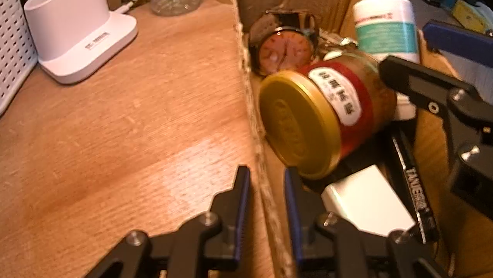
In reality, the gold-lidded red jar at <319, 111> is 0.05 m wide.
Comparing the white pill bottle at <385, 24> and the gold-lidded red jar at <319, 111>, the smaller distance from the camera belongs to the gold-lidded red jar.
